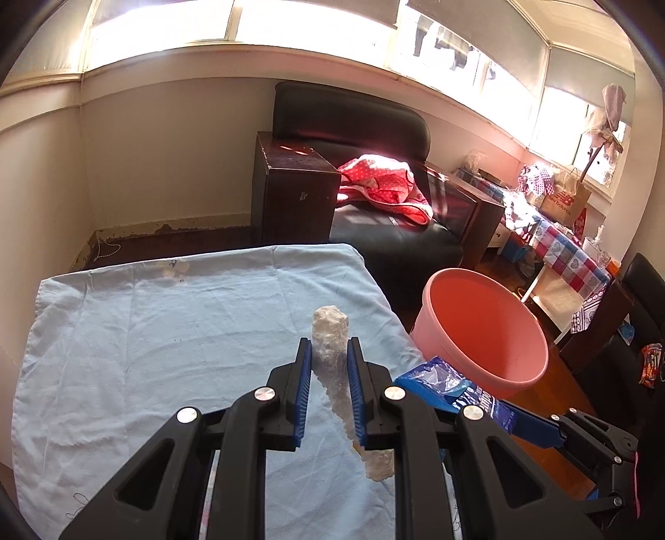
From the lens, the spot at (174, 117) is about 82cm away.
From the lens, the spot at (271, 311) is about 30cm away.
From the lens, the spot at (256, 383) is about 23cm away.
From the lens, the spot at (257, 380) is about 23cm away.
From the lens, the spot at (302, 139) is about 96cm away.
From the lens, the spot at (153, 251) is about 106cm away.
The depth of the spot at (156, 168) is 95cm.
